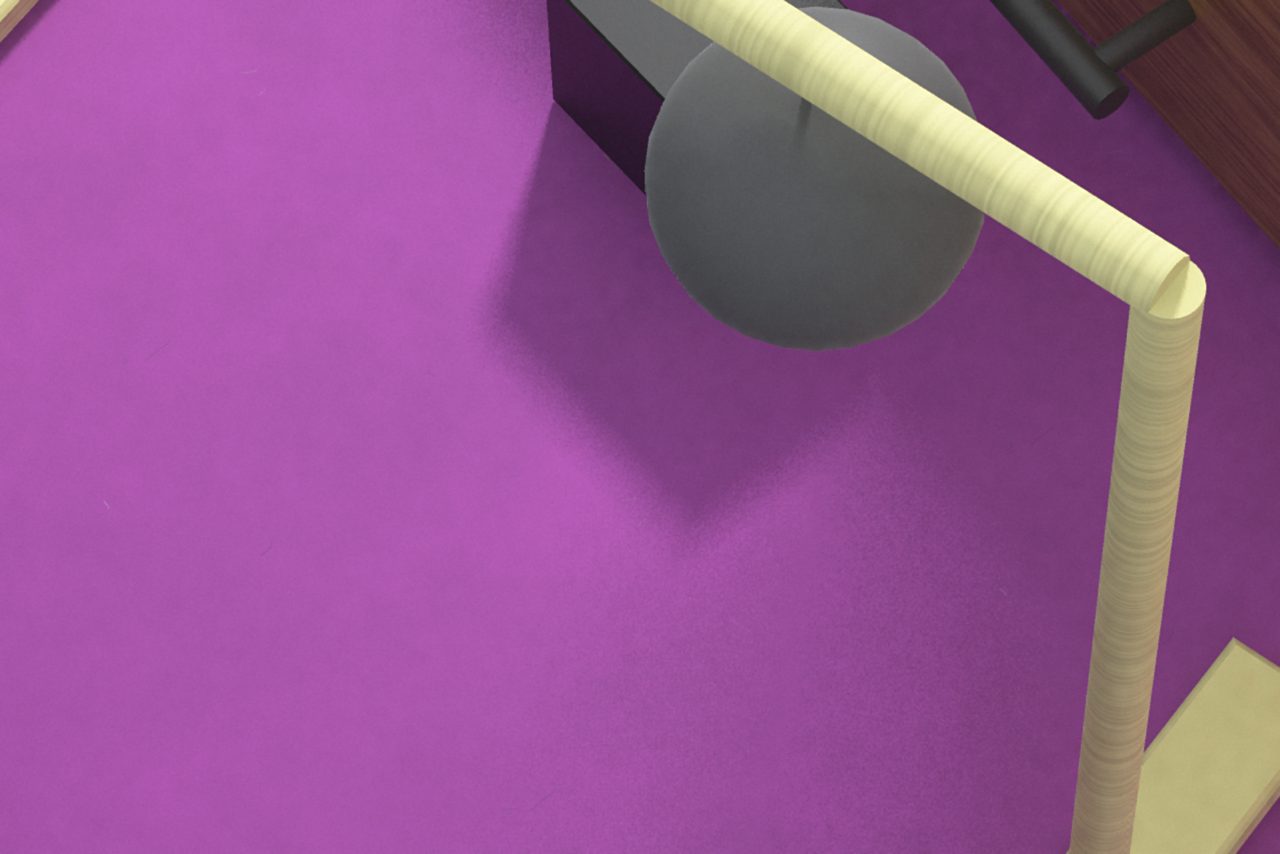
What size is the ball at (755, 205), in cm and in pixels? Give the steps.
Real span ≈ 6.3 cm
Edge pixels: (649, 138), (923, 312)
Span in the image = √((923 - 649)² + (312 - 138)²) = 325 px
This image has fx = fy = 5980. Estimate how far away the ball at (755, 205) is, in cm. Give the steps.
Distance = focal length × real span / span in the image = 5980 × 6.3 / 325 = 115.9 cm
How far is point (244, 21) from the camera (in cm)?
149.8
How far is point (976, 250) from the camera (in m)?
1.46
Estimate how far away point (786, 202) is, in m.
1.13
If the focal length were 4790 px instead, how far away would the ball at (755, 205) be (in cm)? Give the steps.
Distance = focal length × real span / span in the image = 4790 × 6.3 / 325 = 92.9 cm
